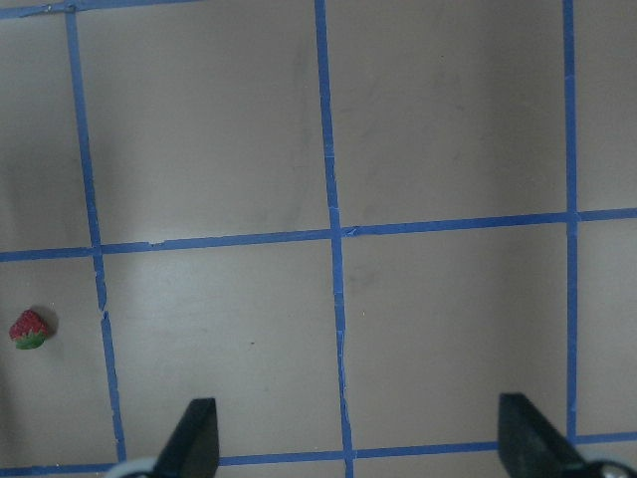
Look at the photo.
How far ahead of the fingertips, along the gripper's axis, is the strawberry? approximately 28.6 centimeters
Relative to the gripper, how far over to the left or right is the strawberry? left: 30.1 centimeters
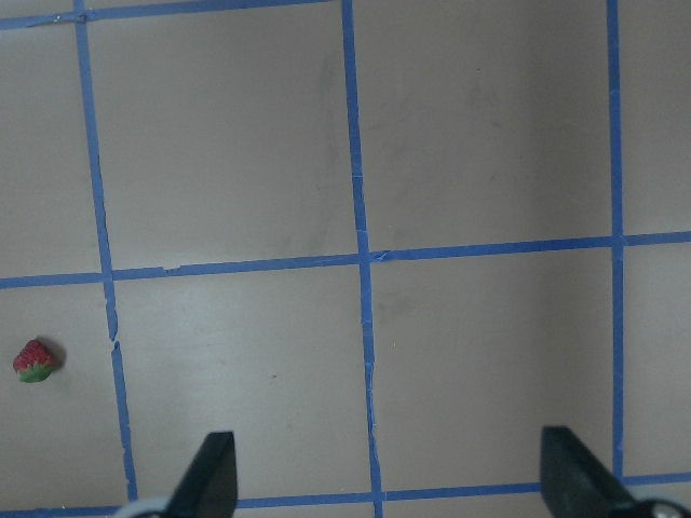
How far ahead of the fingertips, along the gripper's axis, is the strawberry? approximately 29.0 centimeters
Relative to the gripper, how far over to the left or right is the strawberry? left: 30.2 centimeters
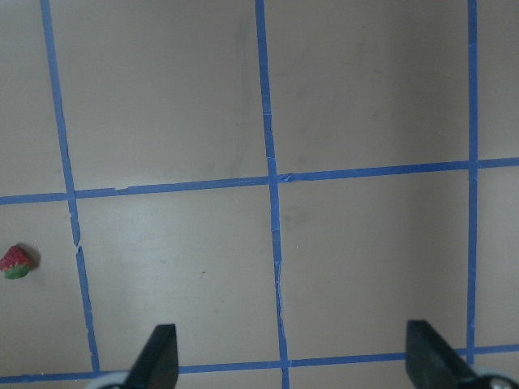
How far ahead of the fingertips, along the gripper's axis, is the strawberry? approximately 27.2 centimeters
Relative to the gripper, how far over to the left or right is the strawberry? left: 30.3 centimeters
